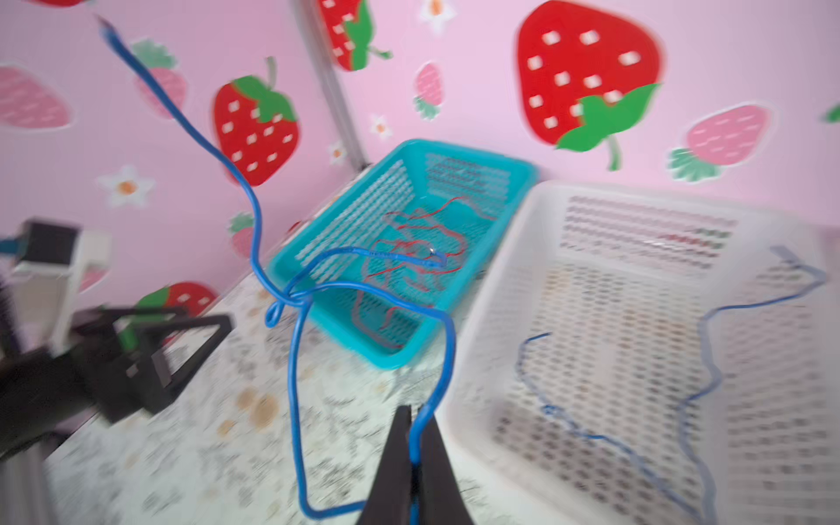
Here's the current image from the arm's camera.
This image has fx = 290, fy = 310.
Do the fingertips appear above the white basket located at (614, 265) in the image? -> no
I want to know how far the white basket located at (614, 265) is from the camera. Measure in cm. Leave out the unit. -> 40.9
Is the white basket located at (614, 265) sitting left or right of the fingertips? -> right
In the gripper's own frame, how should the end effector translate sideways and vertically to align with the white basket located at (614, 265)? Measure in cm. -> 28.1 to the right and 10.8 down
